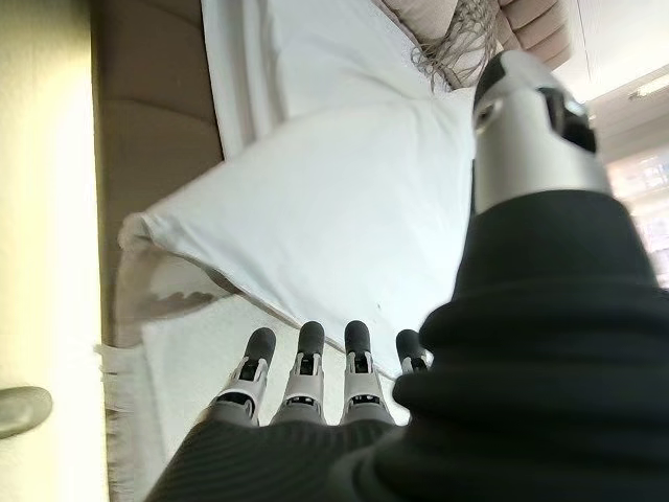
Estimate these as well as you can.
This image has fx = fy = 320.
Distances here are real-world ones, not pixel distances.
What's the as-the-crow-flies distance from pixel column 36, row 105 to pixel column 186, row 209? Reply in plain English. Close to 0.458 metres.
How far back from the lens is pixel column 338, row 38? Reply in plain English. Depth: 0.614 metres.
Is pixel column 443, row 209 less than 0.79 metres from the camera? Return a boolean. True
